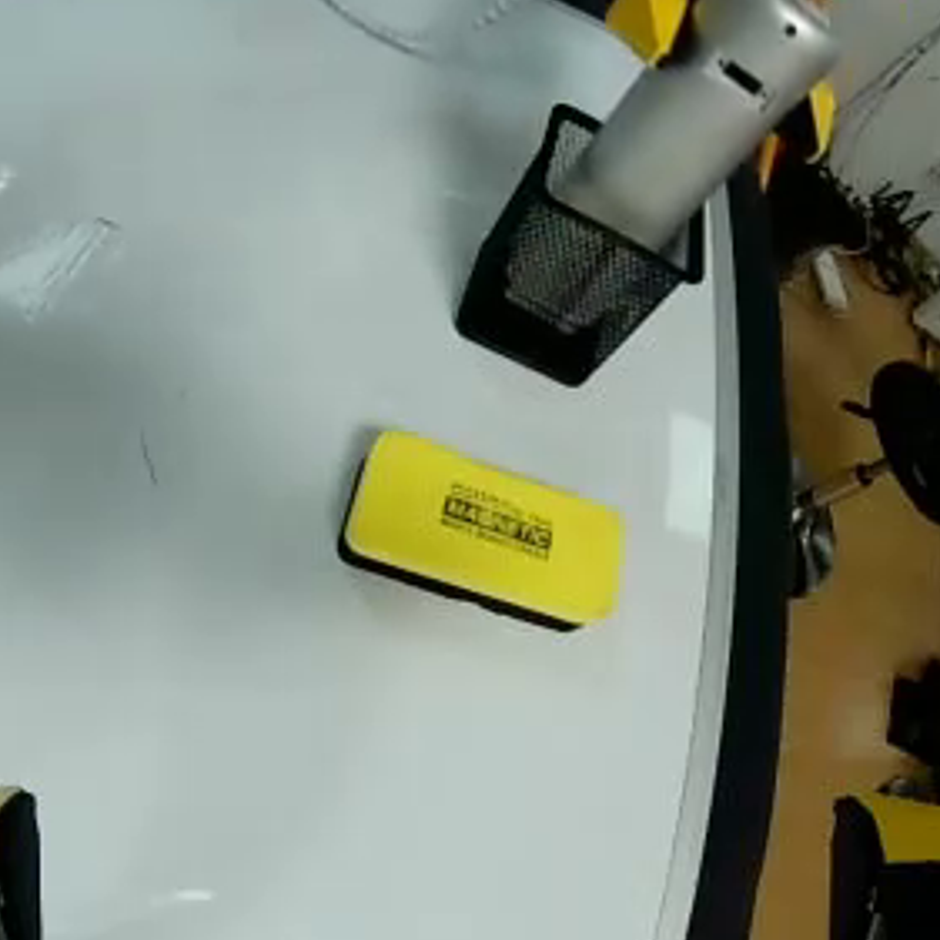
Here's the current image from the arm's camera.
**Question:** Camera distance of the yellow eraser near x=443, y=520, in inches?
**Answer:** The camera is 10.5 in from the yellow eraser near x=443, y=520.

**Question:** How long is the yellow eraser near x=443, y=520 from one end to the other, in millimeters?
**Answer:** Maybe 110 mm.

